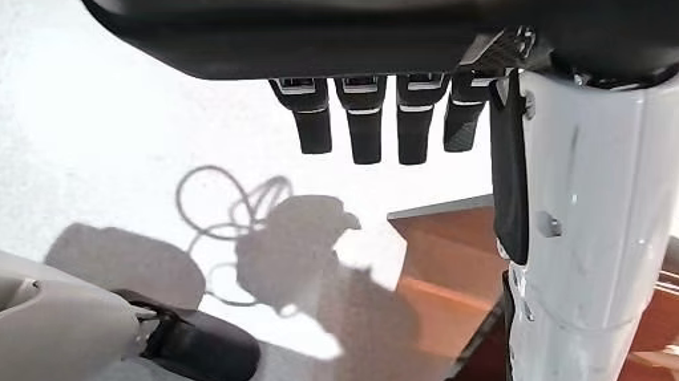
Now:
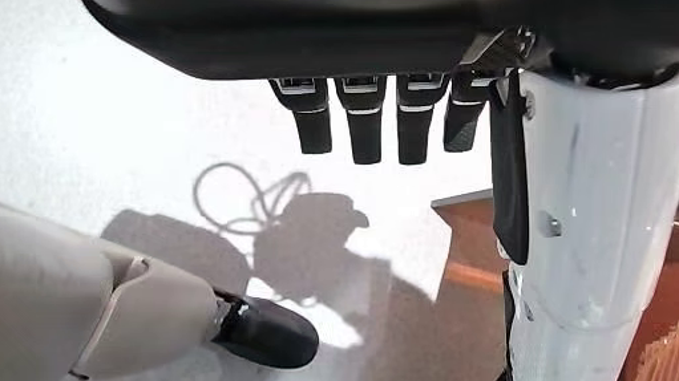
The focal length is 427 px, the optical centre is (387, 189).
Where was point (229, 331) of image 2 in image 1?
[159, 347]
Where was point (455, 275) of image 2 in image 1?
[407, 290]
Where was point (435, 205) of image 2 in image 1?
[391, 217]
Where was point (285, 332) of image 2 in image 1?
[220, 349]
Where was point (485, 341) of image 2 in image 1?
[436, 360]
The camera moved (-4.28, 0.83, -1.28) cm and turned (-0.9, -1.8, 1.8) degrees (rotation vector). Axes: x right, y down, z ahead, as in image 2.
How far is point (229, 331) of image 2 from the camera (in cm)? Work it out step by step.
In image 1: (159, 347)
Lens distortion: small
Corrected for the turn = (159, 347) rotated by (0.9, 1.8, -1.8) degrees = (182, 344)
Shift in x = 182 − 229 = -47 px
Pixels from centre = 182 − 387 = -205 px
Depth = (focal length × move right − pixels from centre × move ahead) ÷ shift = (427 × (-4.28) − (-205) × (-1.28)) ÷ (-47) = (-1827.56 − 262.4) ÷ (-47) = -2089.96 ÷ (-47) = 44.5 cm
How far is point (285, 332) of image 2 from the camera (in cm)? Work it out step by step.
In image 1: (220, 349)
Lens distortion: small
Corrected for the turn = (220, 349) rotated by (0.9, 1.8, -1.8) degrees = (241, 344)
Shift in x = 241 − 285 = -44 px
Pixels from centre = 241 − 387 = -146 px
Depth = (focal length × move right − pixels from centre × move ahead) ÷ shift = (427 × (-4.28) − (-146) × (-1.28)) ÷ (-44) = (-1827.56 − 186.88) ÷ (-44) = -2014.44 ÷ (-44) = 45.8 cm
